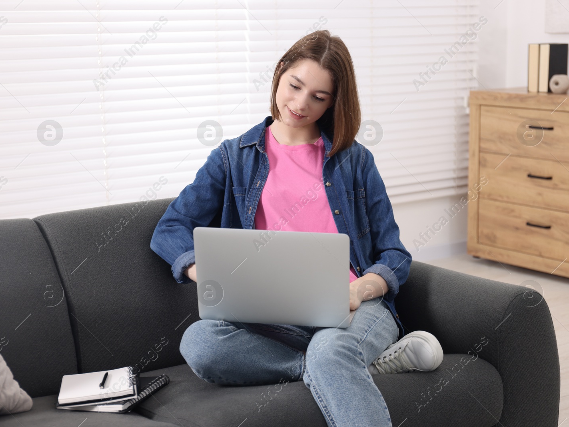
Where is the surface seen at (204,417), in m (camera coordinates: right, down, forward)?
(-0.17, 0.43, 1.32)

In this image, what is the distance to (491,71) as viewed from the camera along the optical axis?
3.83 m

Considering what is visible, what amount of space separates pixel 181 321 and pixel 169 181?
4.56 ft

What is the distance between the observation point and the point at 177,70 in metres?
2.92

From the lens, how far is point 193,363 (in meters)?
1.45

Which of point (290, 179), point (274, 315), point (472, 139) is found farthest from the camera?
point (472, 139)

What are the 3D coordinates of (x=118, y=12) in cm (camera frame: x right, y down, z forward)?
(-73, -88, 275)

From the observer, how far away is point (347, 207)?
68.4 inches

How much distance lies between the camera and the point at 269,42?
3.12 m

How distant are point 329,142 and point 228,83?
1392 millimetres

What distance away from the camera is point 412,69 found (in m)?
3.55

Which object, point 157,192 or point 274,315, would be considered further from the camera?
point 157,192

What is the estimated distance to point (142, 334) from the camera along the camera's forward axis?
64.2 inches

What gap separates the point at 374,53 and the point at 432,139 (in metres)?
0.64

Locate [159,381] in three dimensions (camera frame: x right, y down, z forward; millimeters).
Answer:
(-301, 403, 1502)

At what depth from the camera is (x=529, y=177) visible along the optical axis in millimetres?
3293

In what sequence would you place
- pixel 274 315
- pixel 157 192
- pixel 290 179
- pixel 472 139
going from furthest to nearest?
pixel 472 139
pixel 157 192
pixel 290 179
pixel 274 315

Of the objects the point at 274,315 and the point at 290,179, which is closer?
the point at 274,315

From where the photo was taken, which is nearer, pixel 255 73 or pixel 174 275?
pixel 174 275

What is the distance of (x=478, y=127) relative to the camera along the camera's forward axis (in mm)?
3474

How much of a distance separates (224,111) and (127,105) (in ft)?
1.56

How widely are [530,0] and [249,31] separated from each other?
69.8 inches

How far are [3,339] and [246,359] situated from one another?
0.57 meters
